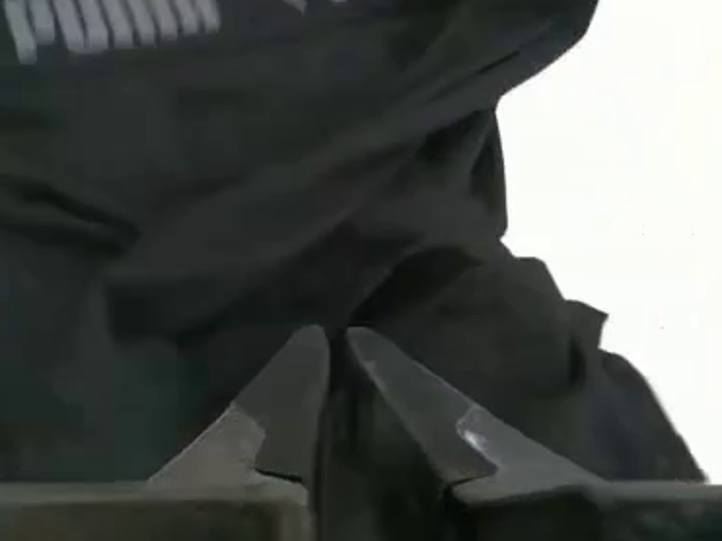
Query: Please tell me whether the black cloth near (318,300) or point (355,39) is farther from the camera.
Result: point (355,39)
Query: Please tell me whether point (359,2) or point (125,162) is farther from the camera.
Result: point (359,2)
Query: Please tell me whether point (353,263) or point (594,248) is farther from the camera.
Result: point (594,248)
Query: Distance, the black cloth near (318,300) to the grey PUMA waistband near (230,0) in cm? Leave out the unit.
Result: 12.5
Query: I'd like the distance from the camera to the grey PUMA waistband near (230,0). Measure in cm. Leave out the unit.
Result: 24.1
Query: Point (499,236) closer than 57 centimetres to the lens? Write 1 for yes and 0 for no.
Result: 1
